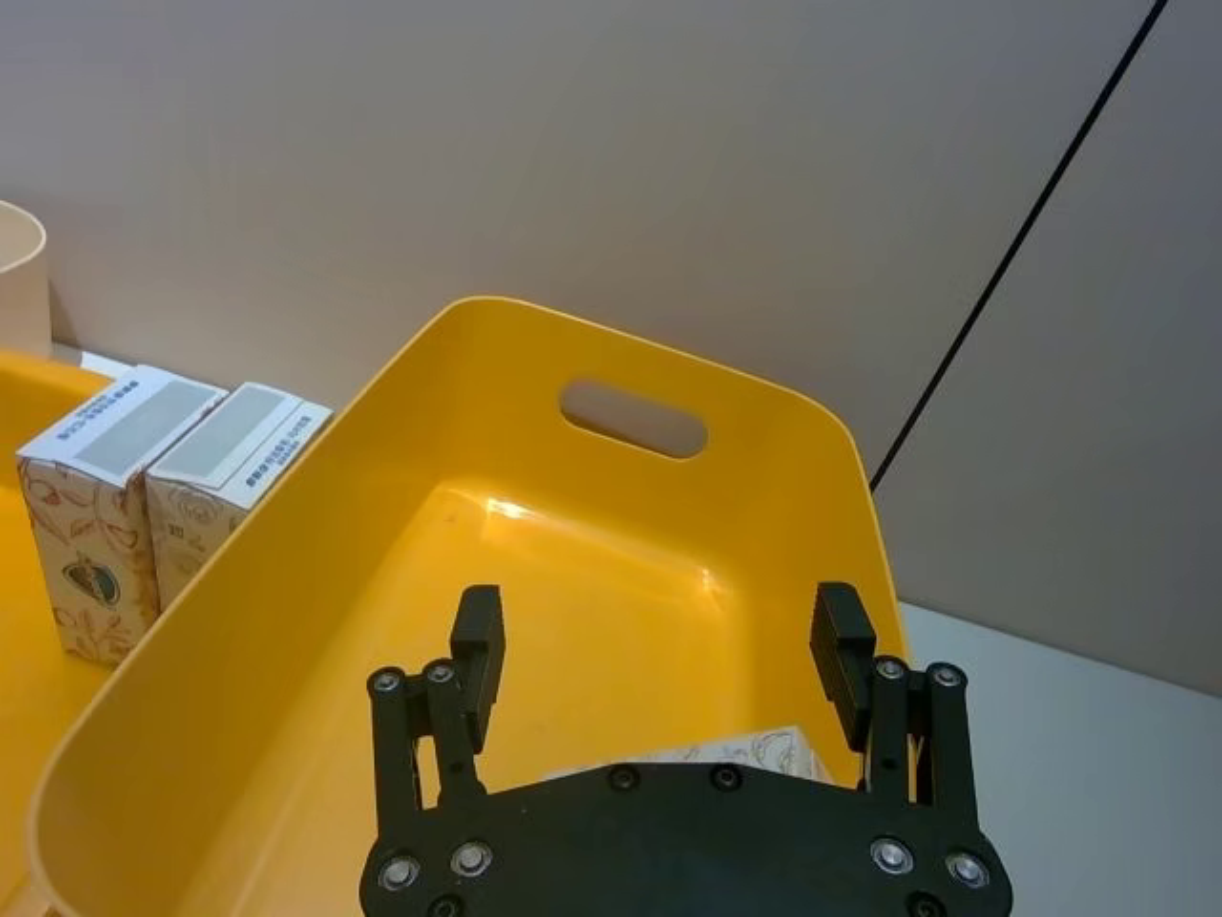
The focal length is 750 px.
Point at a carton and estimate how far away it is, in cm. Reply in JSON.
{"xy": [83, 467], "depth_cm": 22.9}
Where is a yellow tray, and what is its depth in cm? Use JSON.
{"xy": [210, 788], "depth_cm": 22.6}
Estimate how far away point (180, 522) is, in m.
0.24
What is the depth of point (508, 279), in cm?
38.2
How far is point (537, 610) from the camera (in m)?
0.37
